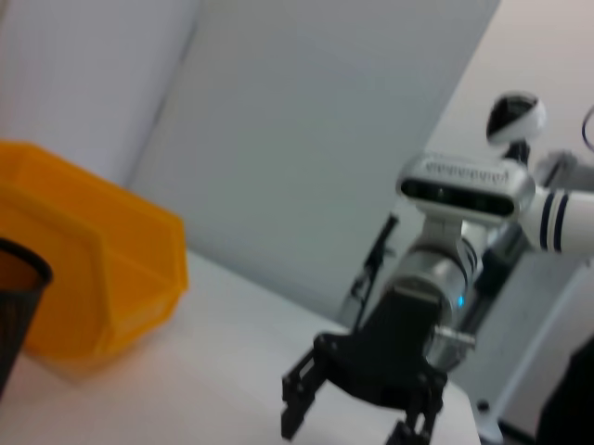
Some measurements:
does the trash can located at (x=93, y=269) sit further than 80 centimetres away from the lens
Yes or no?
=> no
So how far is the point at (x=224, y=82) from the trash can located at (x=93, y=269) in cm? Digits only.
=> 52.4
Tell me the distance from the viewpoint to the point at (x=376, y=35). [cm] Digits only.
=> 82.1
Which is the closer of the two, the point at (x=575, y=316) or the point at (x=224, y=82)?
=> point at (x=224, y=82)
